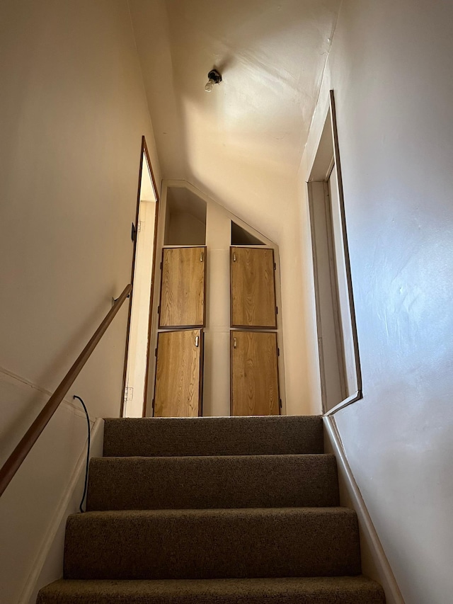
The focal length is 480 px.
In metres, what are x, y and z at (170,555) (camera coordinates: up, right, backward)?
(-0.89, -0.19, -1.67)

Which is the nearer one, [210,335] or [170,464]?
[170,464]

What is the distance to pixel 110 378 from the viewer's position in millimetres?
2594

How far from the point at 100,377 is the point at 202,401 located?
6.01 feet

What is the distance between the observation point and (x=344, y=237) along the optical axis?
2.22m

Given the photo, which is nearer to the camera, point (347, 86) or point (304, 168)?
point (347, 86)

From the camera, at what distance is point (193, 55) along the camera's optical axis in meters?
3.24

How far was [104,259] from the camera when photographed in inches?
95.6

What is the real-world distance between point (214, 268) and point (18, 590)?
350cm

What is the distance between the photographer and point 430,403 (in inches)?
50.5

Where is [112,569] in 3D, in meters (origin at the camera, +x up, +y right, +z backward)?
(-0.93, -0.40, -1.65)

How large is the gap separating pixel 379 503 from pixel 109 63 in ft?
8.04

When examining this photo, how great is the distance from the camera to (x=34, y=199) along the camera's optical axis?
4.93 ft

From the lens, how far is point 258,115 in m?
3.38

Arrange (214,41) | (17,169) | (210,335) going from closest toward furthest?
(17,169), (214,41), (210,335)

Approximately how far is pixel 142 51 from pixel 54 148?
2.02m

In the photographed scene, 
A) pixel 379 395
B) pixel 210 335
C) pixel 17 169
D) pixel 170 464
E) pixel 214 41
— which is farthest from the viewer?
pixel 210 335

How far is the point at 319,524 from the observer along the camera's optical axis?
1746 mm

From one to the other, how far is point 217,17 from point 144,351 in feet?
8.50

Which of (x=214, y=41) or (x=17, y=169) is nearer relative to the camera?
(x=17, y=169)

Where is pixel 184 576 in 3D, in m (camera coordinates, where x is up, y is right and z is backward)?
(-0.95, -0.15, -1.65)

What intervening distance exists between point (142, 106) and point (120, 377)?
203cm

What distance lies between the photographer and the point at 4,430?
1293 millimetres
